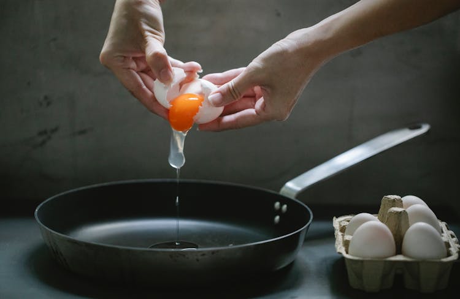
Operator: Depth of the white egg at pixel (187, 88) from the viewer? Give it in millimeters.
Robot: 805
Operator: Depth of the black frying pan at pixel (203, 234) from the viewer? Give it in millimeters.
Robot: 841
Operator: Depth of the pan handle at pixel (352, 158) from the viewer? Give it in millimeters.
Robot: 833
